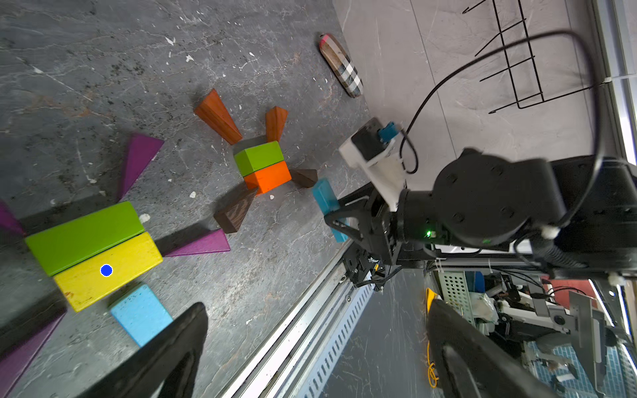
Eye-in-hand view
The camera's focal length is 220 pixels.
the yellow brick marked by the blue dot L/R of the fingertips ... left
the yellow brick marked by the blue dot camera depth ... 17 cm
